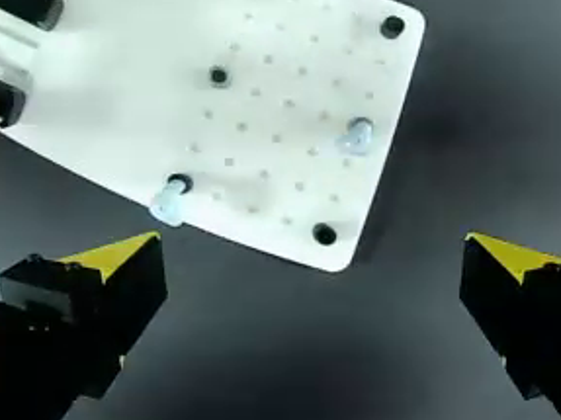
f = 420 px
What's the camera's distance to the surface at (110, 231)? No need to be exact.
The range from the camera to the surface at (110, 231) is 23 cm.
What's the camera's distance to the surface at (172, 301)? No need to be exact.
The range from the camera to the surface at (172, 301) is 23 cm.
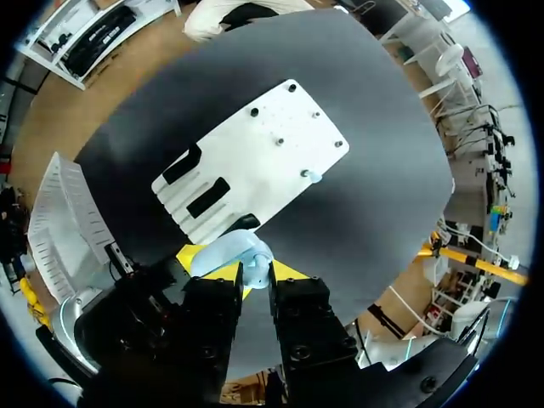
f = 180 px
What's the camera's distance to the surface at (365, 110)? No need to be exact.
The range from the camera to the surface at (365, 110) is 28 cm.
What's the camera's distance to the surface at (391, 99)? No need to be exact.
The range from the camera to the surface at (391, 99) is 29 cm.
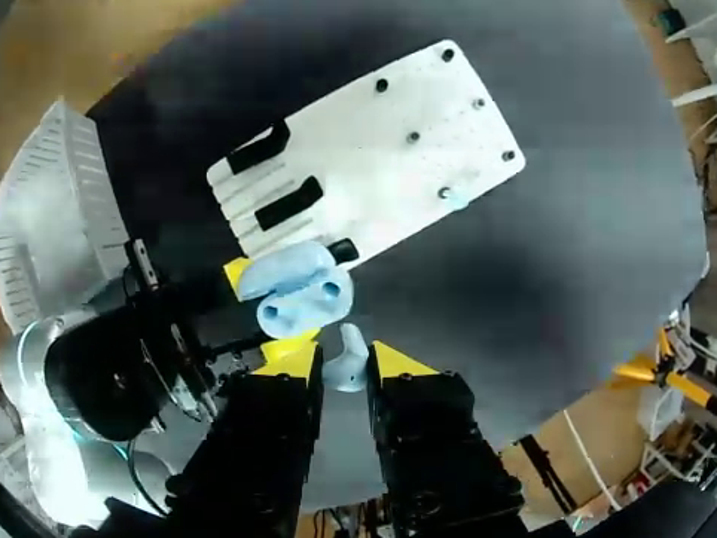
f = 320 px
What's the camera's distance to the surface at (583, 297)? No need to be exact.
The range from the camera to the surface at (583, 297) is 31 cm.
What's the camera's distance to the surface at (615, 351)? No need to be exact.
The range from the camera to the surface at (615, 351) is 33 cm.
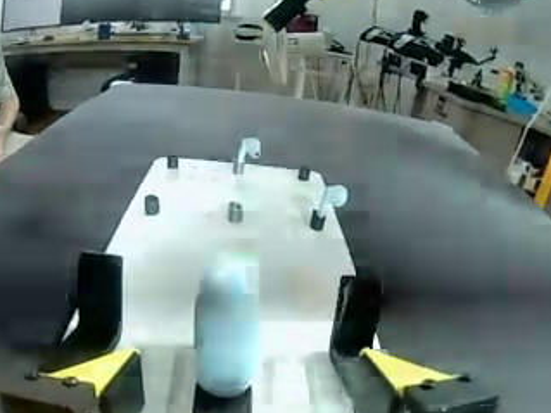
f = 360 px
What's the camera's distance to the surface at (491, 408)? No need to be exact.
The range from the camera to the surface at (491, 408) is 6 cm.
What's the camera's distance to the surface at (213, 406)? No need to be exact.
The range from the camera to the surface at (213, 406) is 11 cm.
